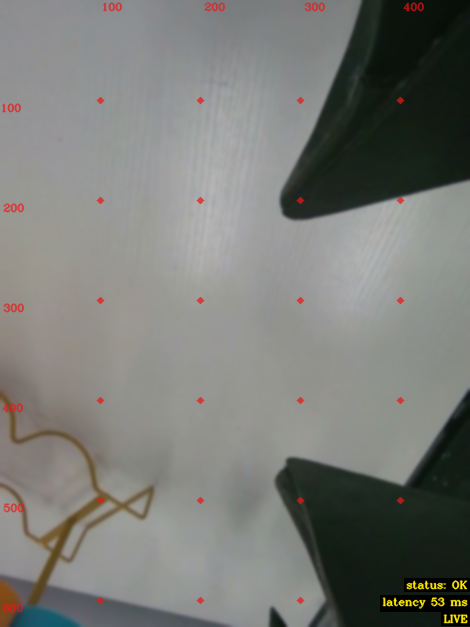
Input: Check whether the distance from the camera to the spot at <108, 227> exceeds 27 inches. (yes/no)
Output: No.
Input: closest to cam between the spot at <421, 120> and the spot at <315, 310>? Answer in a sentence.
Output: Comparing the spot at <421, 120> with the spot at <315, 310>, the nearer to the camera is the spot at <421, 120>.
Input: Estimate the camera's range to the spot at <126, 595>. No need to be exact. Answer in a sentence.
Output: From where the picture was taken, the spot at <126, 595> is about 26 inches away.
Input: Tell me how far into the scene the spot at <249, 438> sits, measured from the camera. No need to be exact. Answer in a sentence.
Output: The spot at <249, 438> appears at a camera distance of 18 inches.
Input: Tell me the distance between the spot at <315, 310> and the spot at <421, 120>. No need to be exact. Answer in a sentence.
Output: As the crow flies, the spot at <315, 310> to the spot at <421, 120> is 11 inches.
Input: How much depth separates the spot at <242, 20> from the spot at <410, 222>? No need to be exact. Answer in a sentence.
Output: Relative to the spot at <242, 20>, the spot at <410, 222> is further back by 2 inches.
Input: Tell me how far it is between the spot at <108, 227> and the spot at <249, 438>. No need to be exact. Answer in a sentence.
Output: The spot at <108, 227> and the spot at <249, 438> are 10 inches apart.
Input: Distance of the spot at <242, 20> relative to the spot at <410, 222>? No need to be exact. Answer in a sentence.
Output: In the real scene, the spot at <410, 222> and the spot at <242, 20> are separated by 7 inches, point to point.
